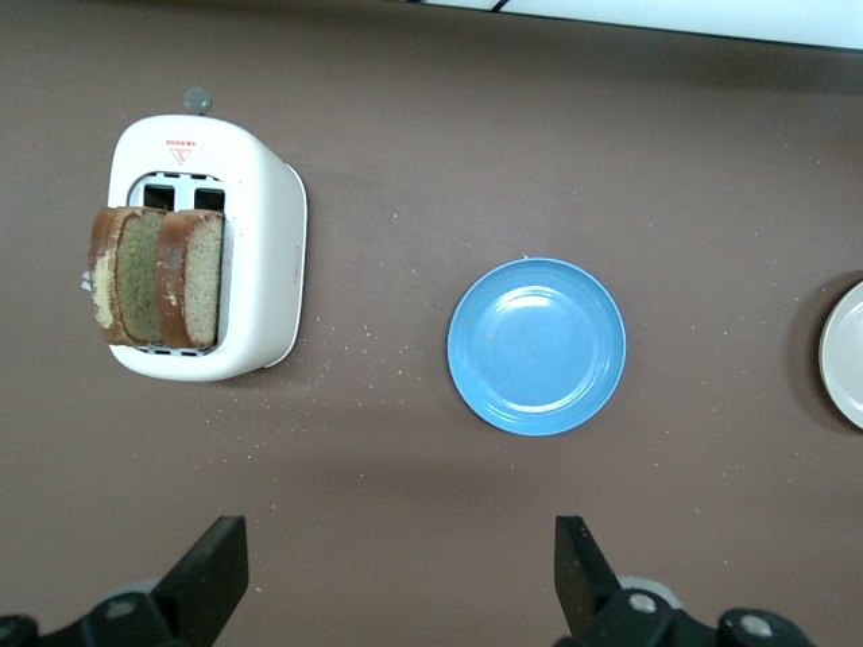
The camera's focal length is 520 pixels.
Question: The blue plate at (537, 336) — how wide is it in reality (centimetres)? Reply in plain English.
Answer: The blue plate at (537, 336) is roughly 19.8 cm across.

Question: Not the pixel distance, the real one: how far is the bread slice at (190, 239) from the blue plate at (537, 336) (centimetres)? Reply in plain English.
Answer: The distance separating the bread slice at (190, 239) and the blue plate at (537, 336) is roughly 37.6 cm.

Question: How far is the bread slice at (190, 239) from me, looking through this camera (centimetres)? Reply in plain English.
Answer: The range from the camera to the bread slice at (190, 239) is 36.2 cm.

